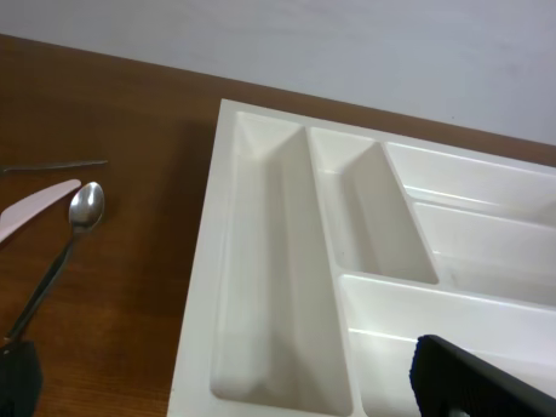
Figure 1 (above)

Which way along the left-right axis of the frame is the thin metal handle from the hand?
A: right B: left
B
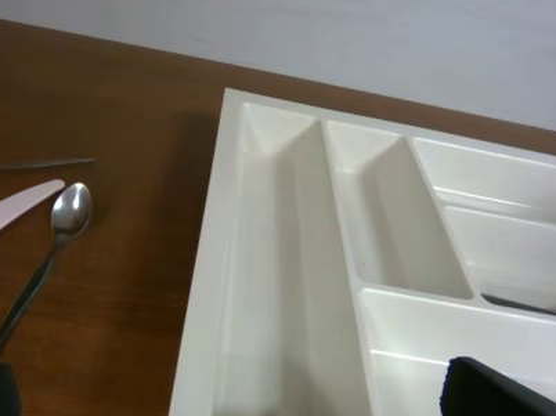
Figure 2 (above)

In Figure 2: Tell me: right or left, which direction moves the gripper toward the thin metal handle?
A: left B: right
A
